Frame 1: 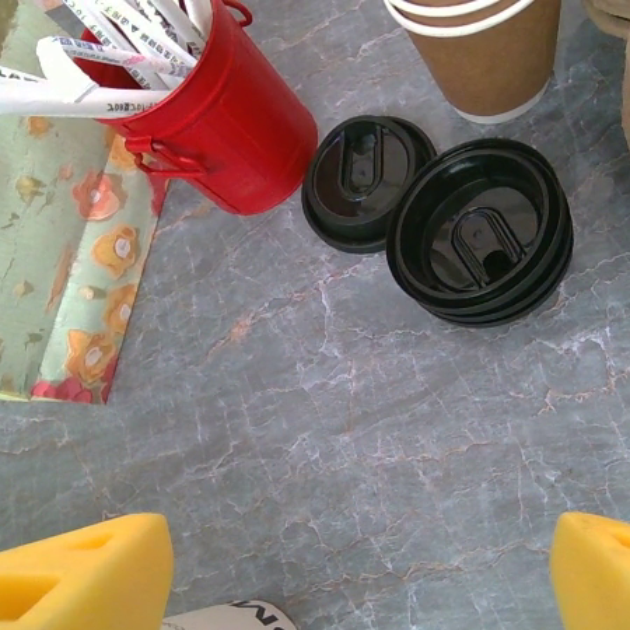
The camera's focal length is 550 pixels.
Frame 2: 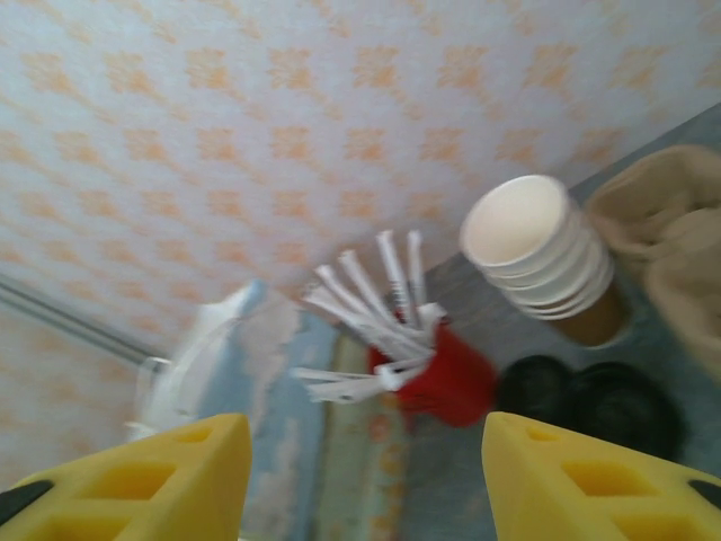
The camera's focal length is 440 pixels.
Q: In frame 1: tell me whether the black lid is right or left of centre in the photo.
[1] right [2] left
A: [1] right
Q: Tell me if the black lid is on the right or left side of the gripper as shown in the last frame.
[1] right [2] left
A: [1] right
